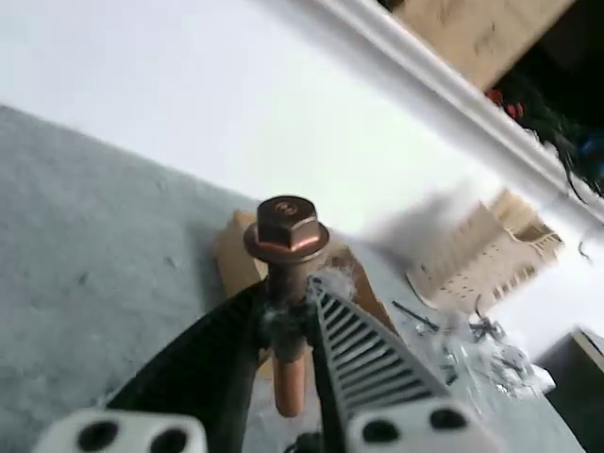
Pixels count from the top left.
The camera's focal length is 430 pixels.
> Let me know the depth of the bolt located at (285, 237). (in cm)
Approximately 10.6 cm.
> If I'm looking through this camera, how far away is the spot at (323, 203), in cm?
Its depth is about 65.8 cm.
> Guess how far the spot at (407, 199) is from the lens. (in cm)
Around 72.0 cm.
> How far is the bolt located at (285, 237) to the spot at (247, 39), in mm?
The distance is about 442 mm.
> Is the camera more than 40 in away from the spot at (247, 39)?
no
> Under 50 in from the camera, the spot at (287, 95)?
yes
